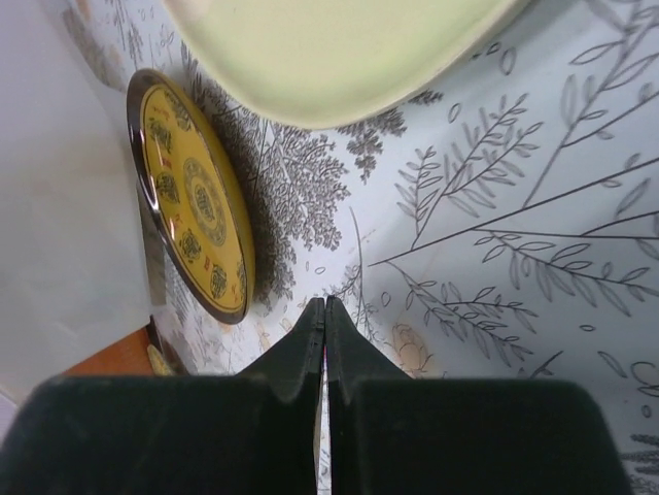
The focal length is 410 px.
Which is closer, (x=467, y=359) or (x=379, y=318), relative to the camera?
(x=467, y=359)

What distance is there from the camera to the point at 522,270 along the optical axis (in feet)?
0.327

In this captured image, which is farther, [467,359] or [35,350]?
[35,350]

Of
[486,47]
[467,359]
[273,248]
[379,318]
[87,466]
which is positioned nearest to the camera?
[87,466]

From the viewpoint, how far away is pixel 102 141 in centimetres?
26.9

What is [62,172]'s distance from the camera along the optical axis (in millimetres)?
255

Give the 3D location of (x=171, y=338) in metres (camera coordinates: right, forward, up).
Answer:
(-0.217, 0.551, -0.118)

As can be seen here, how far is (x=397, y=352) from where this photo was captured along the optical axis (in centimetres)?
15.3

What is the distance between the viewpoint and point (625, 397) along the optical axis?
9.1 centimetres

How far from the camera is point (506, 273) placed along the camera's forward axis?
104 mm

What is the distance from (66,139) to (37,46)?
92 millimetres

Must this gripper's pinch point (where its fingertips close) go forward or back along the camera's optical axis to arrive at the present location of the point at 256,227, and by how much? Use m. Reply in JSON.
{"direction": "forward", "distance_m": 0.061}

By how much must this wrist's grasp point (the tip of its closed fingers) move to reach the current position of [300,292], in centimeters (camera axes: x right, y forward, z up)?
(-1.3, 4.8, 0.0)

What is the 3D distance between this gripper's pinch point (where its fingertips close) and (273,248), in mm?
64

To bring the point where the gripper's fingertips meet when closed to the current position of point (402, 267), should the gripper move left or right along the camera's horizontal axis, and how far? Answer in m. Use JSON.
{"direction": "right", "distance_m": 0.025}

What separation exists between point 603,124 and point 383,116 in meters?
0.057

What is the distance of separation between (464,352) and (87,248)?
303 millimetres

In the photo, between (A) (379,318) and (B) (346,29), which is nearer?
(B) (346,29)

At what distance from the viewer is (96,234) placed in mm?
313

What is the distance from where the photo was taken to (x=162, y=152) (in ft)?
0.882

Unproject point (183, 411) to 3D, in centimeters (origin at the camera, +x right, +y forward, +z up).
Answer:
(-1.2, 3.2, -1.3)

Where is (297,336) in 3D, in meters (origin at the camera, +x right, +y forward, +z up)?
(-0.008, 0.101, -0.021)

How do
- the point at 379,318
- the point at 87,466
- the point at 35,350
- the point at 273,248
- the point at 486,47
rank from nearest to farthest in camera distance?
the point at 87,466 < the point at 486,47 < the point at 379,318 < the point at 273,248 < the point at 35,350

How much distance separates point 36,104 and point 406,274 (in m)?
0.269

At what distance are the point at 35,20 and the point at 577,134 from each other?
38.8 cm

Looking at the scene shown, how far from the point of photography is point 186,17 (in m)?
0.160

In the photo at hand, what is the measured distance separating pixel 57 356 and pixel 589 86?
476mm
